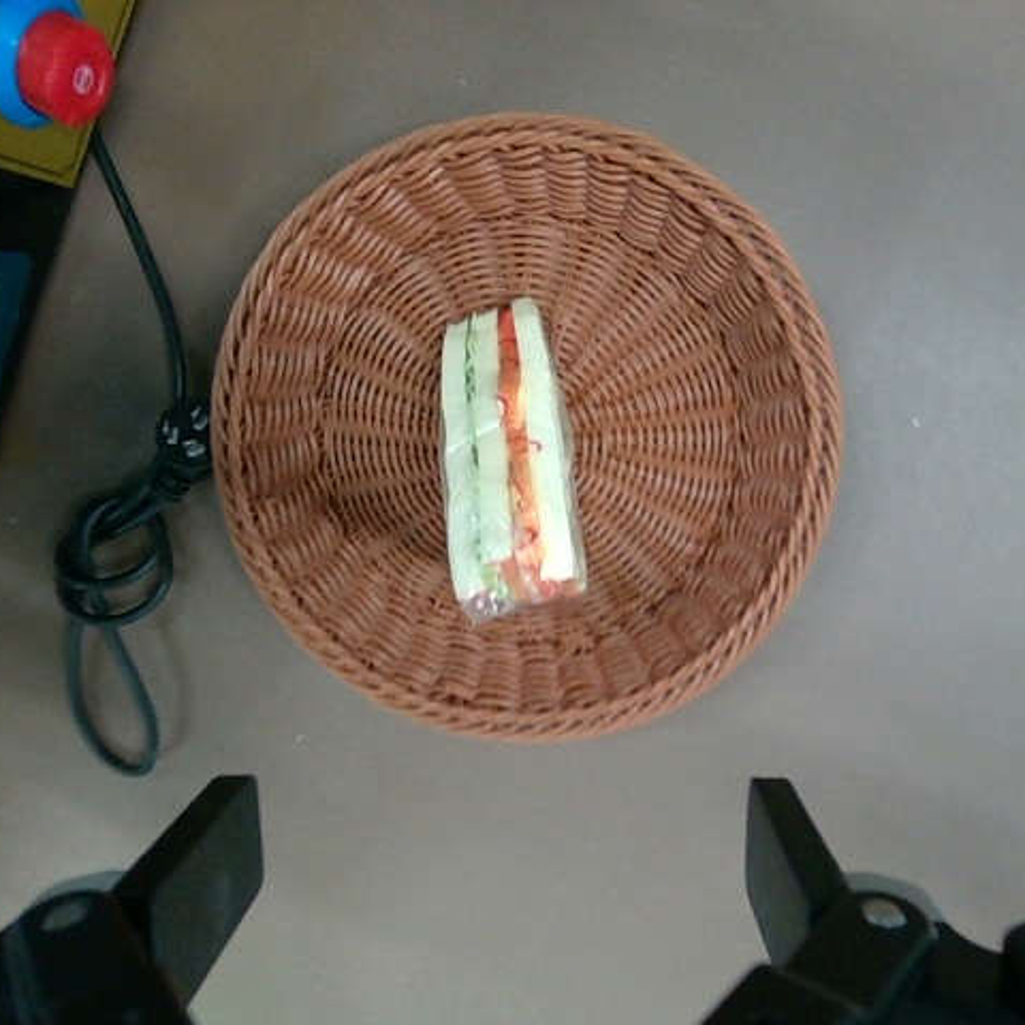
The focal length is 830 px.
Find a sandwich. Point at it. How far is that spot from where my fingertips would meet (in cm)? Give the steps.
Where the fingertips would meet: pixel (510, 789), depth ~ 16.3 cm
Sandwich: pixel (509, 460), depth ~ 34.4 cm
Forward = object depth - fingertip depth = 34.4 - 16.3 = 18.1 cm
Right of the fingertips ~ -1.4 cm
Down from the fingertips ~ -7.9 cm
Straight-line distance = sqrt(forward**2 + right**2 + down**2) = sqrt(18.1**2 + (-1.4)**2 + (-7.9)**2) = 19.8 cm
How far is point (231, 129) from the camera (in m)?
0.410
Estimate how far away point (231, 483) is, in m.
0.391
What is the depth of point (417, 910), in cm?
50.3
